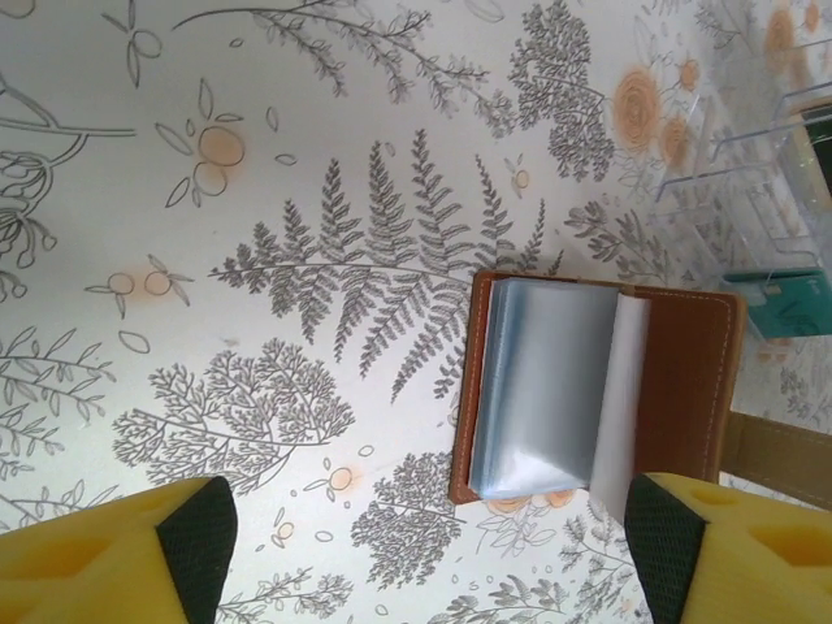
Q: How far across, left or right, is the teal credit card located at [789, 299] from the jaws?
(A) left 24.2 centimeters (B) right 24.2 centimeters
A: (B) right 24.2 centimeters
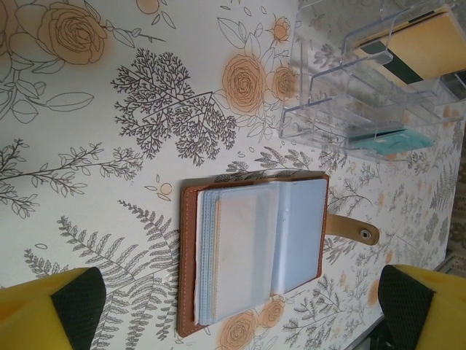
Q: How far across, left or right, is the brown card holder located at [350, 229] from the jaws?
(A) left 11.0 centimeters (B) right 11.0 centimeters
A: (B) right 11.0 centimeters
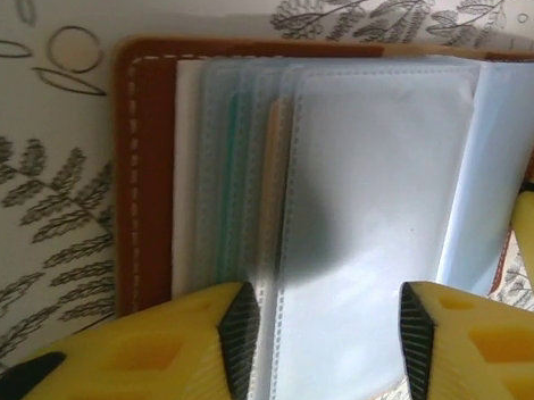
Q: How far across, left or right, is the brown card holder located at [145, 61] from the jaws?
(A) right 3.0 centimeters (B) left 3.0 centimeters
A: (B) left 3.0 centimeters
